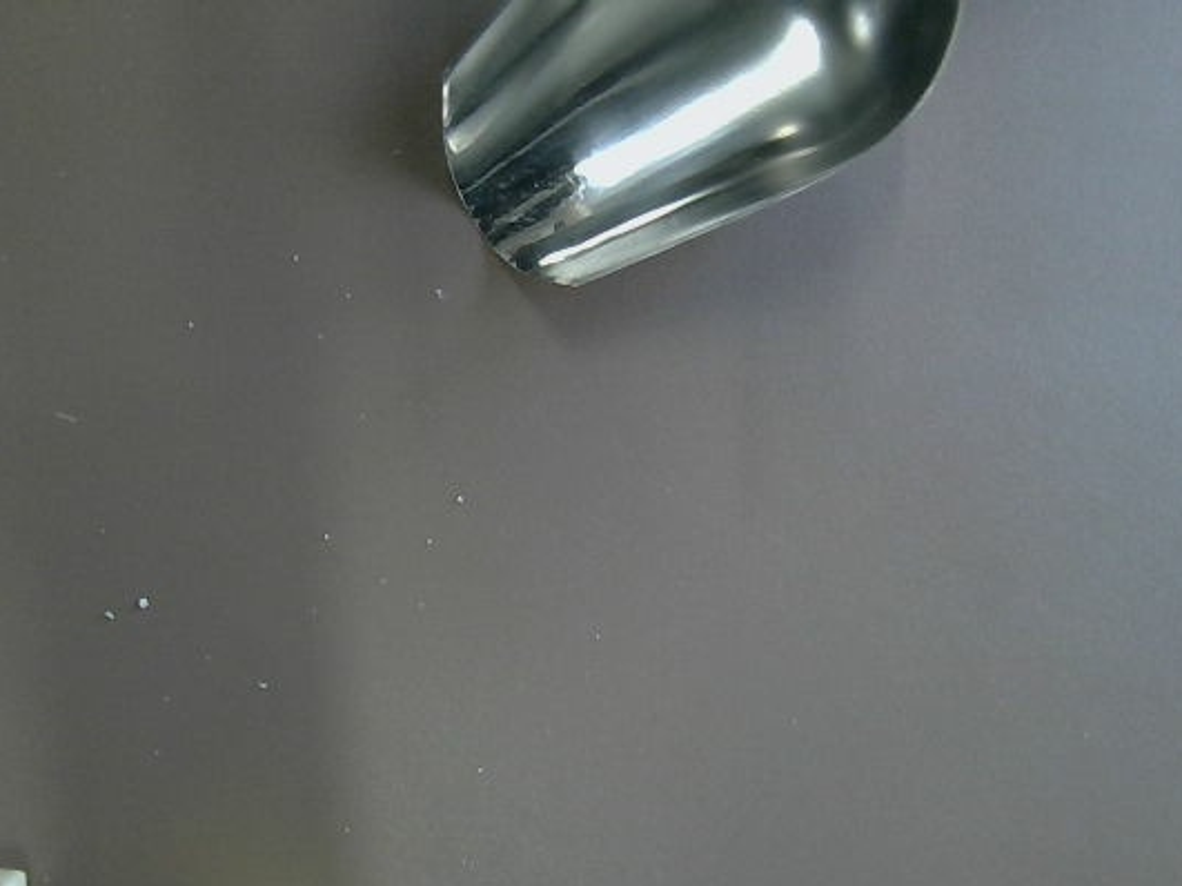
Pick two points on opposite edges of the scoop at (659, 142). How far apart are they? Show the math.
True size ≈ 12.1 cm
Endpoints: (446, 142), (873, 142)
Size in pixels = 873 − 446 = 427 px
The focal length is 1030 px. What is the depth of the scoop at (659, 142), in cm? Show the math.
Depth = focal length × true size / size in pixels = 1030 × 12.1 / 427 = 29.2 cm
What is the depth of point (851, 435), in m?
0.328
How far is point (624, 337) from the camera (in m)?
0.321
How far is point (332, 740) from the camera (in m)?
0.329
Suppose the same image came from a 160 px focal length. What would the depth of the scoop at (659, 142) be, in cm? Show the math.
Depth = focal length × true size / size in pixels = 160 × 12.1 / 427 = 4.5 cm
